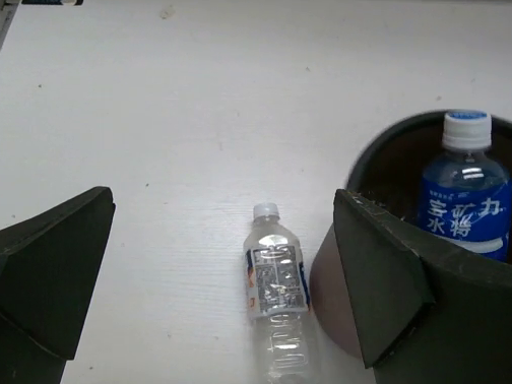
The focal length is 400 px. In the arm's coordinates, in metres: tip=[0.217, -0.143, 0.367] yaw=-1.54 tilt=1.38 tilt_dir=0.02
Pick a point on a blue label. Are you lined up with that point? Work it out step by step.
Blue label: at (451, 212)
Where the gripper would land if lowered vertically: (212, 314)
Offset right in the image ~ 0.169 m
Offset up in the image ~ 0.043 m
Image right, in the arm's axes = (cos(yaw), sin(yaw)) = (cos(-1.54), sin(-1.54)) = (0.031, -1.000)
Image up, in the arm's axes = (-sin(yaw), cos(yaw)) = (1.000, 0.031)
Move = offset right * image right + offset up * image up = 0.169 * (0.031, -1.000) + 0.043 * (1.000, 0.031) = (0.048, -0.168) m
New position = tip + move = (0.217, -0.143) + (0.048, -0.168) = (0.265, -0.311) m
Distance to move = sqrt(0.048**2 + (-0.168)**2) = 0.175 m
Lined up (within 0.02 m)? 0.175 >= 0.02, so no
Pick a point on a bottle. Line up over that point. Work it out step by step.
Bottle: at (284, 339)
Where the gripper would land if lowered vertically: (212, 314)
Offset right in the image ~ 0.080 m
Offset up in the image ~ -0.028 m
Image right, in the arm's axes = (cos(yaw), sin(yaw)) = (cos(-1.54), sin(-1.54)) = (0.031, -1.000)
Image up, in the arm's axes = (-sin(yaw), cos(yaw)) = (1.000, 0.031)
Move = offset right * image right + offset up * image up = 0.080 * (0.031, -1.000) + (-0.028) * (1.000, 0.031) = (-0.026, -0.081) m
New position = tip + move = (0.217, -0.143) + (-0.026, -0.081) = (0.191, -0.224) m
Distance to move = sqrt((-0.026)**2 + (-0.081)**2) = 0.085 m
Lined up to begin with (within 0.02 m)? 0.085 >= 0.02, so no
